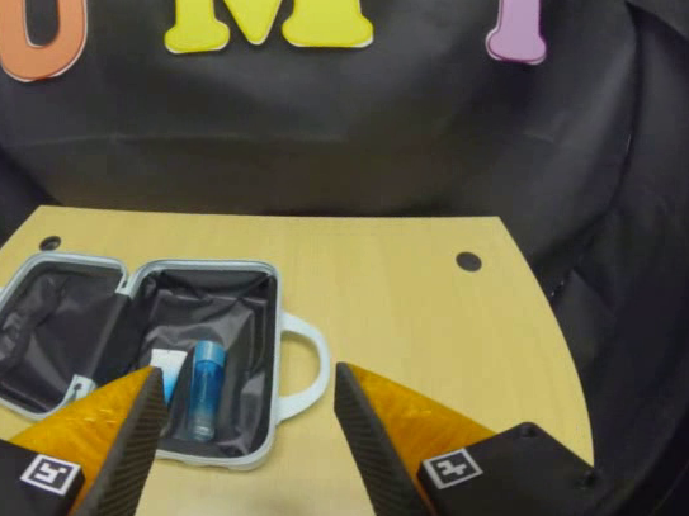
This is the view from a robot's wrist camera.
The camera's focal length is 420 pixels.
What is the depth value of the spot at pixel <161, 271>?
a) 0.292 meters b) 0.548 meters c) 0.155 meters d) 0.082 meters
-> b)
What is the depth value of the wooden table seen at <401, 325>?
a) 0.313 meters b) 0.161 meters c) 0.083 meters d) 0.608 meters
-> d)
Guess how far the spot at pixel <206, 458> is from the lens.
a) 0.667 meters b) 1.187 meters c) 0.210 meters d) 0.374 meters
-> d)
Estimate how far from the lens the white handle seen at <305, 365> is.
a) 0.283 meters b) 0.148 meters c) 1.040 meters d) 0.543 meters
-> d)
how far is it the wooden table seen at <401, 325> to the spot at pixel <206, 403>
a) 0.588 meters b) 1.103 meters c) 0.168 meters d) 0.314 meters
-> d)
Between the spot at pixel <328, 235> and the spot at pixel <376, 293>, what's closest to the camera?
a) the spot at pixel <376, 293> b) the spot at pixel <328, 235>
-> a)
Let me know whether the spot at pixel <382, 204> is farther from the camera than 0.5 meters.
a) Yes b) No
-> a)
